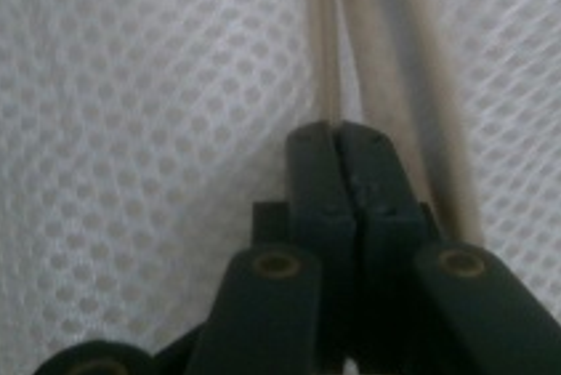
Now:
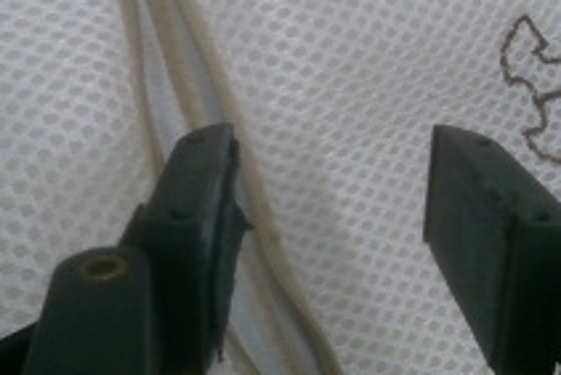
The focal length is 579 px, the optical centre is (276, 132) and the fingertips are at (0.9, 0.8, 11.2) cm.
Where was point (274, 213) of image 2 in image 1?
[482, 214]
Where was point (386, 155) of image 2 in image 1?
out of view
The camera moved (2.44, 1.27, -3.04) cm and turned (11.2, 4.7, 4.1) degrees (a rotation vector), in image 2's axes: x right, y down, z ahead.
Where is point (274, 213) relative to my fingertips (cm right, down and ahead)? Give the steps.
In image 1: (482, 214)
Lens distortion: small
Corrected for the turn = (482, 214) rotated by (-11.2, -4.7, -4.1) degrees = (447, 317)
Parallax in x = 447 − 274 = 173 px
Pixels from centre = 447 − 276 = 171 px
Depth = (focal length × move right − pixels from centre × move ahead) ÷ parallax = (579 × 2.44 − 171 × (-3.04)) ÷ 173 = (1412.76 − (-519.84)) ÷ 173 = 1932.6 ÷ 173 = 11.2 cm
Right of the camera = (x − centre x) × depth ÷ focal length = (274 − 276) × 11.2 ÷ 579 = 0.0 cm
Down from the camera = (y − centre y) × depth ÷ focal length = (213 − 132) × 11.2 ÷ 579 = 1.6 cm
Offset = (right, down, depth) − fingertips = (0.0, 1.6, 11.2) − (0.9, 0.8, 11.2) = (-0.9, 0.8, 0.0) cm
Between the fingers? yes
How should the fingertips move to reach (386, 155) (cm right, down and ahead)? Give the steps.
In image 1: out of view, so can't triangulate
Depth by eye ≈ 13.8 cm
Right of the camera = (x − centre x) × depth ÷ focal length = (386 − 276) × 13.8 ÷ 579 = 2.6 cm
Down from the camera = (y − centre y) × depth ÷ focal length = (155 − 132) × 13.8 ÷ 579 = 0.5 cm
Offset = (right, down, depth) − fingertips = (2.6, 0.5, 13.8) − (0.9, 0.8, 11.2) = (1.7, -0.3, 2.6) cm
Between the fingers? no
